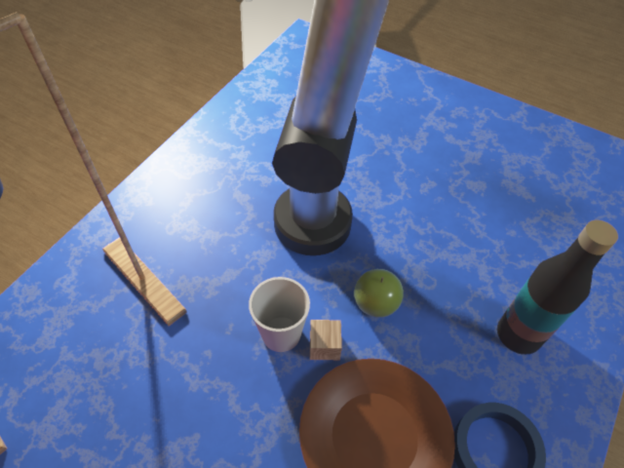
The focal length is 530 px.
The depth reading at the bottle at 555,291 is 0.571 m.
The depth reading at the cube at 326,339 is 0.652 m.
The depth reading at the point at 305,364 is 0.673 m.
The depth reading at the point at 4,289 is 1.711 m.
